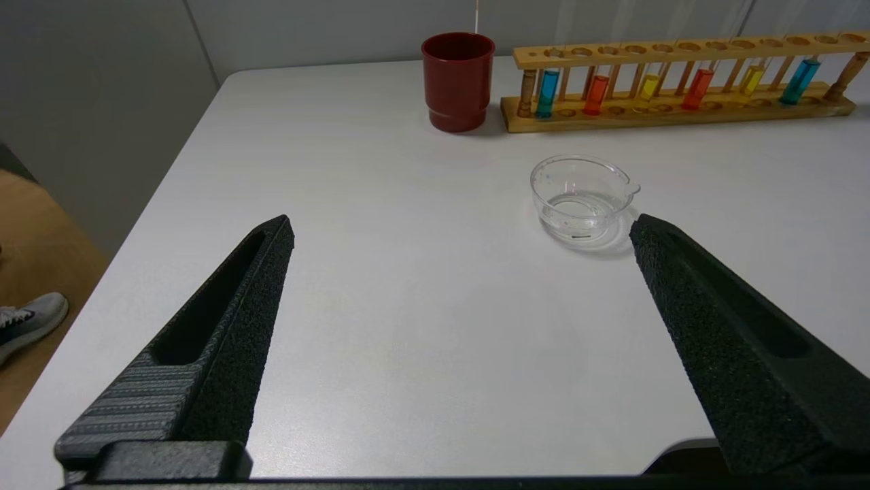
Suppose the blue tube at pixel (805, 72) gets nudged to the left in the picture; would it end up more centred?
a. no
b. yes
Answer: b
Which way would a fan aimed from the blue tube at the dark red cup push the air, left or right as seen by the camera?
a. left
b. right
Answer: a
